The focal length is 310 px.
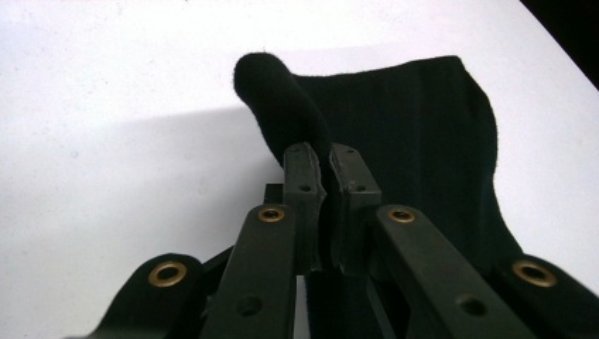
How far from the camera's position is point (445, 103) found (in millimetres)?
223

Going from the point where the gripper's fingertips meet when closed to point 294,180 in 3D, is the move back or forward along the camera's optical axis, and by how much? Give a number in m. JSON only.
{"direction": "back", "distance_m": 0.026}

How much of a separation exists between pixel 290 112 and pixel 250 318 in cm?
6.9

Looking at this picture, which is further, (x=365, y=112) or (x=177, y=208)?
(x=365, y=112)

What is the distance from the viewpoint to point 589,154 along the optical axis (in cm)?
27.7

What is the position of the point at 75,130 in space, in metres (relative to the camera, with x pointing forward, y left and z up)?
(0.156, 0.115, 0.020)

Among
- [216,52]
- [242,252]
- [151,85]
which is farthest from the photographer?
[216,52]

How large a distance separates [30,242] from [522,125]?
345 mm

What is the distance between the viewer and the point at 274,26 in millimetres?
230

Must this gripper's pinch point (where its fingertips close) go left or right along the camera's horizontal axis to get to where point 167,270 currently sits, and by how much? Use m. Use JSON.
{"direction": "left", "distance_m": 0.036}

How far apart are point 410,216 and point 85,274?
0.137 metres

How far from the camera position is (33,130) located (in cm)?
15.1

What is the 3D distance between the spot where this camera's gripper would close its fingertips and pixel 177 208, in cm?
8.5

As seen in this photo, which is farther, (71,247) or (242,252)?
(71,247)

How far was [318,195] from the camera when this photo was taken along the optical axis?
85 millimetres

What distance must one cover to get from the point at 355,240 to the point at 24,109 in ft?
0.580

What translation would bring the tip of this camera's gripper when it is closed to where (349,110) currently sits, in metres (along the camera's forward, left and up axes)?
(0.092, -0.023, 0.041)

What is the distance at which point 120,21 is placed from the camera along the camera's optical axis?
193 millimetres

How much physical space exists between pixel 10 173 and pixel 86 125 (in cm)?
3.8

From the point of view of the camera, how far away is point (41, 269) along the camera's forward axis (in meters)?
0.128

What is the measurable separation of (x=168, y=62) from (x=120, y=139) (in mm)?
59

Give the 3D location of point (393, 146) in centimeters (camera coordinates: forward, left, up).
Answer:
(19.8, -6.0, 1.5)

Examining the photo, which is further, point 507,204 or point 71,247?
point 507,204

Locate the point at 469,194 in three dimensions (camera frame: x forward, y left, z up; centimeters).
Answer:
(18.7, -10.4, -1.5)

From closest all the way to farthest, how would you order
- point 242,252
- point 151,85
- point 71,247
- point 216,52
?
point 242,252, point 71,247, point 151,85, point 216,52

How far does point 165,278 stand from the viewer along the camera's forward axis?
2.40 inches

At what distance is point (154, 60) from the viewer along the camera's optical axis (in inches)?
7.40
